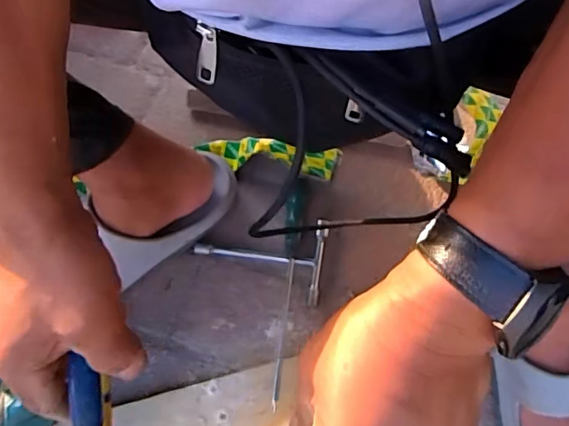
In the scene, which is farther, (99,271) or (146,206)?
(146,206)

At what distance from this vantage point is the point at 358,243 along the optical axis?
58.8 cm

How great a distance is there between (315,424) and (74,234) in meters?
0.17

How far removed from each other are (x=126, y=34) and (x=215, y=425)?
1.580 feet

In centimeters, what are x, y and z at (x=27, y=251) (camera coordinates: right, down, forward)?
(-13.6, 1.8, 29.1)

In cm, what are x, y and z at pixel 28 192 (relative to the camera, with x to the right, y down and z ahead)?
(-13.8, -1.4, 29.2)

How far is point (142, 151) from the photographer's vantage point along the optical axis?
49.6 cm

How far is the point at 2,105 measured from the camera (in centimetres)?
28.0

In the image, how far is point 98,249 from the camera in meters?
0.31

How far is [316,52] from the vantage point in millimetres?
275

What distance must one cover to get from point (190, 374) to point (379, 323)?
0.35 meters

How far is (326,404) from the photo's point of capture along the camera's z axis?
0.827 ft

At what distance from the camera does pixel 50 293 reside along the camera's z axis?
0.954 ft

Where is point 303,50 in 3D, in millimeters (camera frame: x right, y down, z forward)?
(11, -91, 274)

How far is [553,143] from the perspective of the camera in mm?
204

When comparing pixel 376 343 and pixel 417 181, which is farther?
pixel 417 181

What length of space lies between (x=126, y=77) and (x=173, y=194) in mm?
234

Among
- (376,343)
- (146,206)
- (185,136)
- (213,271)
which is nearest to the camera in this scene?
(376,343)

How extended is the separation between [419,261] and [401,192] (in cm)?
38.7

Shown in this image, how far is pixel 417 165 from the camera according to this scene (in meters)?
0.62

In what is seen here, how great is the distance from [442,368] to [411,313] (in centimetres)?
3.0

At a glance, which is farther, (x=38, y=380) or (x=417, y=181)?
(x=417, y=181)

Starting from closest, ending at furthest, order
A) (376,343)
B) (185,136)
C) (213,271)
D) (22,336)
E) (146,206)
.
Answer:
(376,343)
(22,336)
(146,206)
(213,271)
(185,136)
